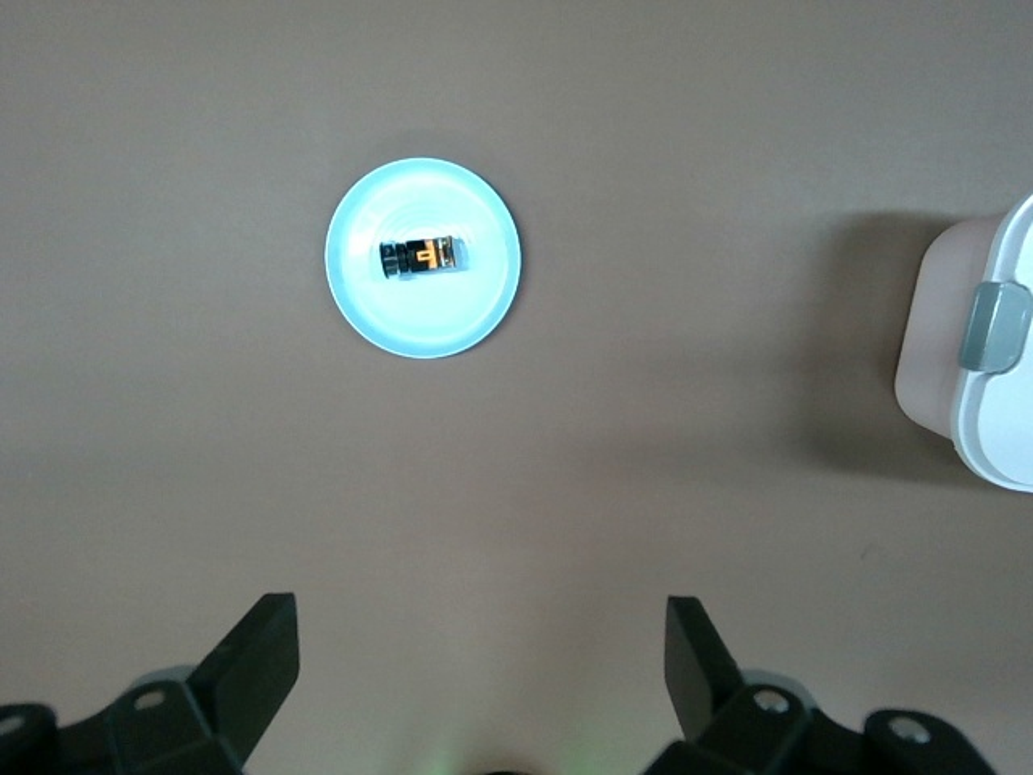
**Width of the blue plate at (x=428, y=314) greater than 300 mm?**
no

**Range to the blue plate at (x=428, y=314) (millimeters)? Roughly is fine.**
approx. 605 mm

